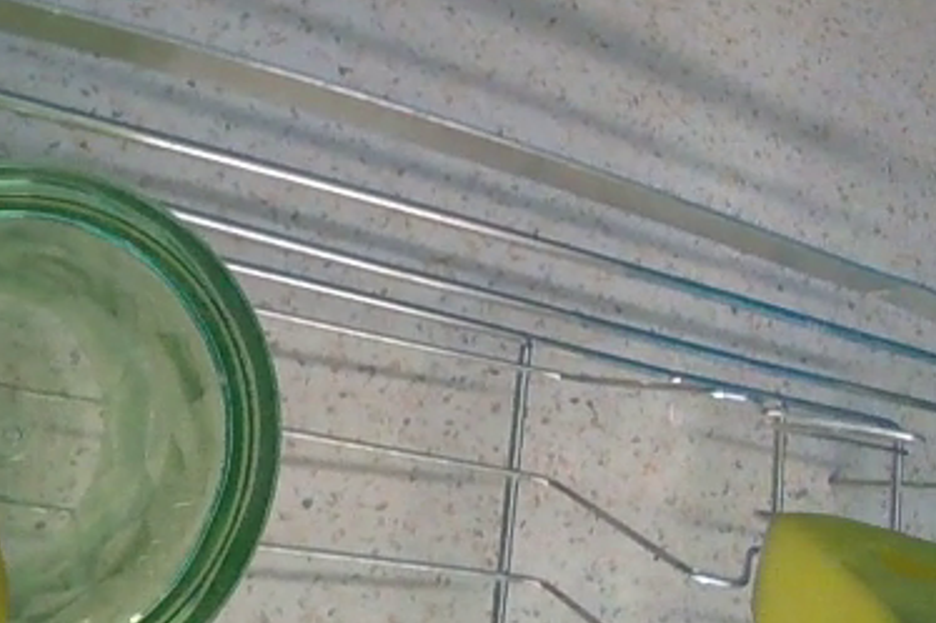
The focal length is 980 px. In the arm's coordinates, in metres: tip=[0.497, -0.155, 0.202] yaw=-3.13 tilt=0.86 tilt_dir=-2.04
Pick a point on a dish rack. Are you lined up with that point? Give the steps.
Dish rack: pixel (564, 376)
Where the gripper would land if lowered straight down: (41, 500)
Offset right in the picture ≈ 0.167 m
Offset up in the picture ≈ 0.040 m
Picture right, in the arm's axes = (cos(yaw), sin(yaw)) = (cos(-3.13), sin(-3.13)) = (-1.000, -0.012)
Picture up, in the arm's axes = (-sin(yaw), cos(yaw)) = (0.012, -1.000)
Move = offset right × picture right + offset up × picture up = 0.167 × (-1.000, -0.012) + 0.040 × (0.012, -1.000) = (-0.167, -0.042) m
Goal = tip + move = (0.497, -0.155) + (-0.167, -0.042) = (0.330, -0.197) m
Distance to move = √((-0.167)² + (-0.042)²) = 0.172 m
Lined up (within 0.02 m)? 0.172 ≥ 0.02, so no
